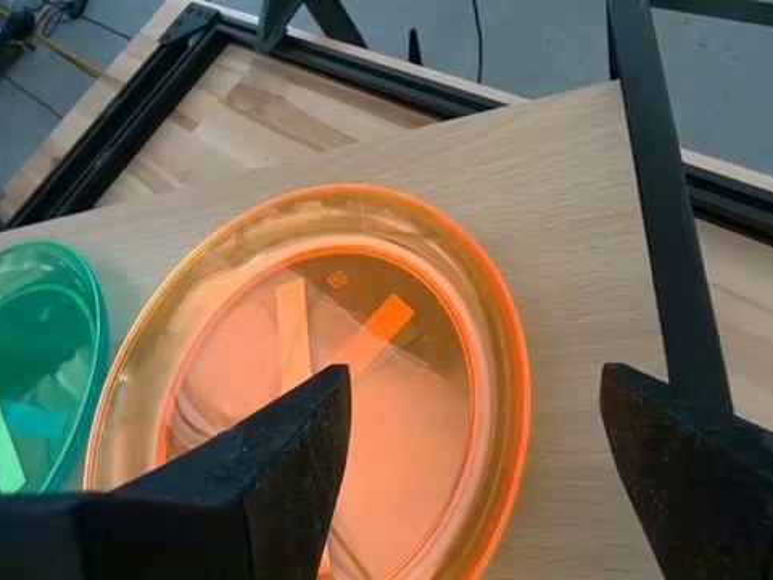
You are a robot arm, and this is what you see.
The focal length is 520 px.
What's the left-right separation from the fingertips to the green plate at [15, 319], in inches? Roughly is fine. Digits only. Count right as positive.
-9
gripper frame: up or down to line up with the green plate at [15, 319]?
down
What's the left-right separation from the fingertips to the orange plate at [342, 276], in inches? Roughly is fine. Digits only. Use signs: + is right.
-2
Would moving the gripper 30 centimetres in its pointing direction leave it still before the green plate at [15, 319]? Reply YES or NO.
NO
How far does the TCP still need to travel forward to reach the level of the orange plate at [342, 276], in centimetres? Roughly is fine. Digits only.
9
